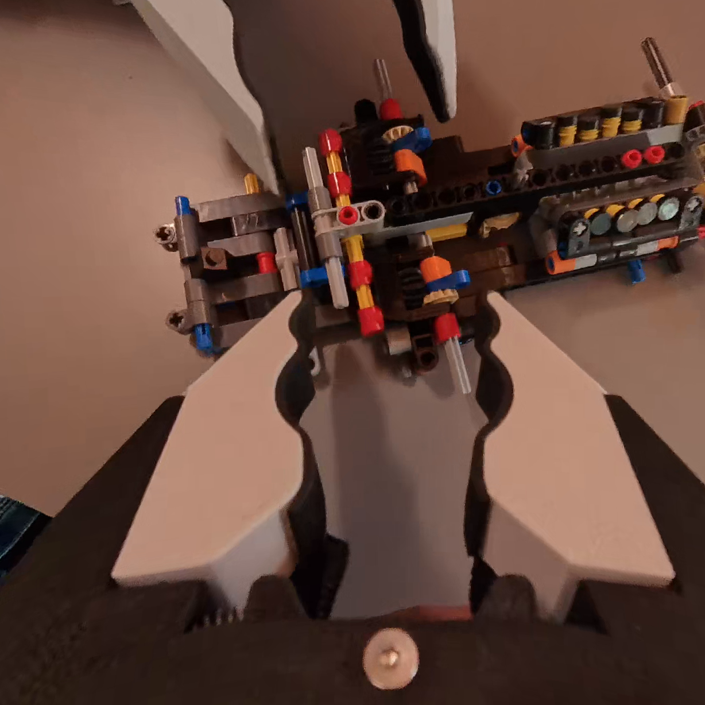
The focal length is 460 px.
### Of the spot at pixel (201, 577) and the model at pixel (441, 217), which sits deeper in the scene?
the model at pixel (441, 217)

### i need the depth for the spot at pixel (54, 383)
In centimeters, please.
17.9 cm

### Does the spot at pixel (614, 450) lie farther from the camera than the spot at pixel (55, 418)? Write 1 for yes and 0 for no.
0

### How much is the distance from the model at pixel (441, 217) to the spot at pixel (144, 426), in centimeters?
10.9 cm

